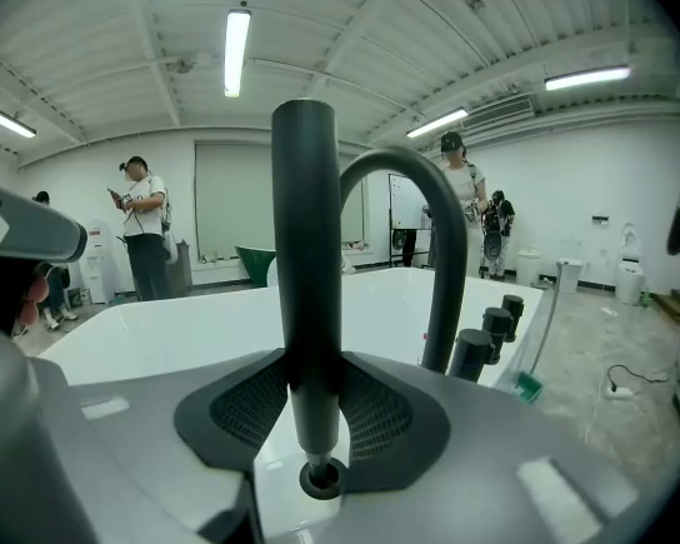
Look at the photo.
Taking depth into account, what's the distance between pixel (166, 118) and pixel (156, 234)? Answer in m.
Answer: 2.176 m
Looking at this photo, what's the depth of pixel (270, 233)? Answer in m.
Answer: 3.148 m
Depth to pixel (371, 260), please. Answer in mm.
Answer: 4057 mm
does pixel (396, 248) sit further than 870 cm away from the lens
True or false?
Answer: false
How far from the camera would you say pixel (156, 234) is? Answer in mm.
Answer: 1372 mm
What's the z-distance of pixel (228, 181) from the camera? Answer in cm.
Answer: 264.6 cm
